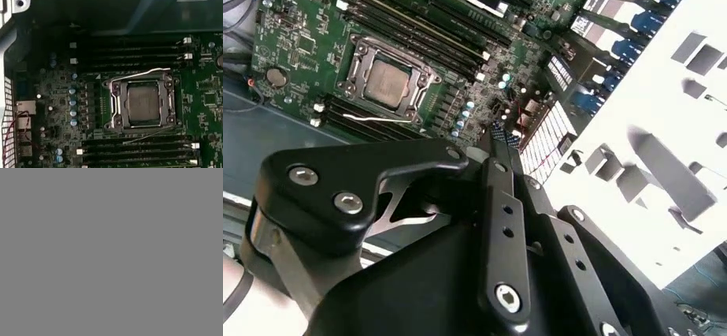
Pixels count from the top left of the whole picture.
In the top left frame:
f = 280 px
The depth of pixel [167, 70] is 38.2 centimetres.
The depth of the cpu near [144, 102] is 36.5 centimetres.
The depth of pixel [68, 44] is 36.1 centimetres.
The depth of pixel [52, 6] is 25.4 centimetres.
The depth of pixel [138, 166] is 35.9 centimetres.
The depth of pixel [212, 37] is 39.9 centimetres.
